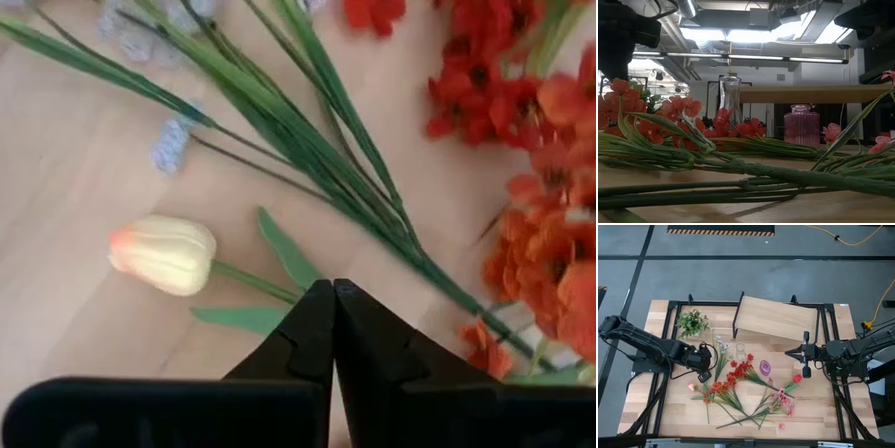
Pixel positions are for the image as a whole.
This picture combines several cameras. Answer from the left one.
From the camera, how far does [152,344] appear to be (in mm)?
187

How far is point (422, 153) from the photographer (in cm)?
20.8

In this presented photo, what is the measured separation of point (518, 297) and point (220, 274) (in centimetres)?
13.7

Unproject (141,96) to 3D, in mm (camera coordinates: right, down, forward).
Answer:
(-74, -60, 187)

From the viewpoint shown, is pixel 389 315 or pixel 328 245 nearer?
pixel 389 315

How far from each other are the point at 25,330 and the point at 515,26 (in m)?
0.27

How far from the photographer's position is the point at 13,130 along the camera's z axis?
17.7 cm

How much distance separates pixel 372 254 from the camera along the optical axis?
20.4 centimetres

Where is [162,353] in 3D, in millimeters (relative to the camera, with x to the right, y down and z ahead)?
(-64, 62, 188)

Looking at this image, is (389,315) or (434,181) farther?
(434,181)

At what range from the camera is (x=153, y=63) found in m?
0.19

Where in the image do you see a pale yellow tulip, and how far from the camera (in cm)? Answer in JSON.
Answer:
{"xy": [164, 254], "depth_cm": 16.5}

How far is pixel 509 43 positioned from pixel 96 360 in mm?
241

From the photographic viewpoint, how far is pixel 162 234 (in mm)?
171

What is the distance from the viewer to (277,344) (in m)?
0.07

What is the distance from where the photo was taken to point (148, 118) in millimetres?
187

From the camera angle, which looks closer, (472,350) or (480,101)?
(480,101)

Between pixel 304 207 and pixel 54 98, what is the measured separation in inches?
5.01
